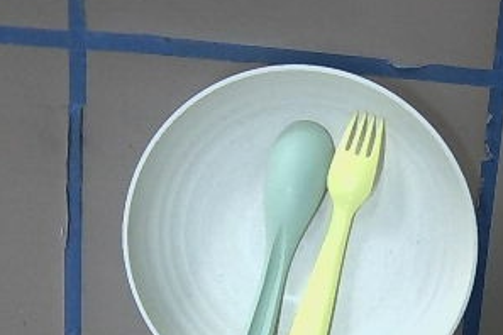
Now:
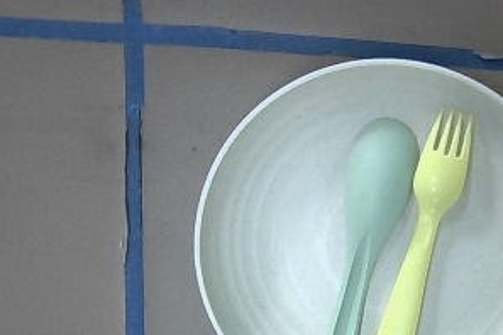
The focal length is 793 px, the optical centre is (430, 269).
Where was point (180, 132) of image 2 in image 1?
[117, 130]
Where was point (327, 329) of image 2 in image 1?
[248, 316]
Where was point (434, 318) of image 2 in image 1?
[349, 310]
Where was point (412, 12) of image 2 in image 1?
[329, 25]
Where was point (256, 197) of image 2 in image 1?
[183, 190]
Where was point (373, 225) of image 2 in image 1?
[290, 219]
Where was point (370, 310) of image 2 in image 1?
[289, 300]
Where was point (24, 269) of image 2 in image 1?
out of view
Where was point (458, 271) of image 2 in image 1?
[372, 265]
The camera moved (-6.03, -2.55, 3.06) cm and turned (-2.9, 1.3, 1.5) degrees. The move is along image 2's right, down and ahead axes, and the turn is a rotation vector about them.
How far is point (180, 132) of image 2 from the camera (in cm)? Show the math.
Same point in image 1: (117, 130)
Lens distortion: small
Corrected for the turn = (117, 130) rotated by (2.9, -1.3, -1.5) degrees = (89, 95)
Shift in x = 89 − 180 = -91 px
Pixels from centre = 89 − 430 = -341 px
Depth = (focal length × move right − pixels from centre × move ahead) ÷ shift = (793 × (-6.03) − (-341) × 3.06) ÷ (-91) = (-4781.79 − (-1043.46)) ÷ (-91) = -3738.33 ÷ (-91) = 41.1 cm
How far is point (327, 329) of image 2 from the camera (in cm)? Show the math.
Same point in image 1: (248, 316)
Lens distortion: small
Corrected for the turn = (248, 316) rotated by (2.9, -1.3, -1.5) degrees = (230, 281)
Shift in x = 230 − 327 = -97 px
Pixels from centre = 230 − 430 = -200 px
Depth = (focal length × move right − pixels from centre × move ahead) ÷ shift = (793 × (-6.03) − (-200) × 3.06) ÷ (-97) = (-4781.79 − (-612)) ÷ (-97) = -4169.79 ÷ (-97) = 43.0 cm
